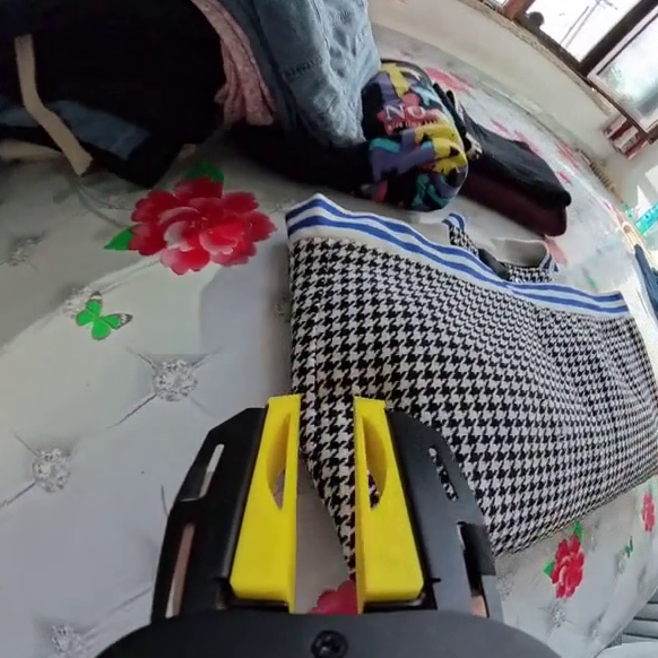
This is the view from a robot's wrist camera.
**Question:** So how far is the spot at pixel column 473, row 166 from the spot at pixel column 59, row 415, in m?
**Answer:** 0.590 metres

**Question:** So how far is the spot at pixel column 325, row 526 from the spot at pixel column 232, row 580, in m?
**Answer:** 0.162 metres

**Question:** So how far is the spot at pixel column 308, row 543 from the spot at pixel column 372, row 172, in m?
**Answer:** 0.375 metres

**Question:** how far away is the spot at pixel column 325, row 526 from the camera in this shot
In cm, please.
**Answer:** 19.1 centimetres

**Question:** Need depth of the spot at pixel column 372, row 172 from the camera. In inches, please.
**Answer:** 13.9 inches

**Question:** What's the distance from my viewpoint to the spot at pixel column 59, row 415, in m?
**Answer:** 0.174 metres

